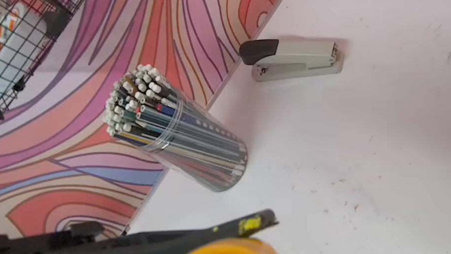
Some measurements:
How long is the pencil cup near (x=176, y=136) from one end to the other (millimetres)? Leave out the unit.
198

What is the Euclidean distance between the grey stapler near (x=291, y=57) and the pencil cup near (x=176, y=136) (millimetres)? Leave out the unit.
194

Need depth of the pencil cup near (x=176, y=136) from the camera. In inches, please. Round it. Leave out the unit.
15

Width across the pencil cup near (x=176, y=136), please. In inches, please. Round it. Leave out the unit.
3

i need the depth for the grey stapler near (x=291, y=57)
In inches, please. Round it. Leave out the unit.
19

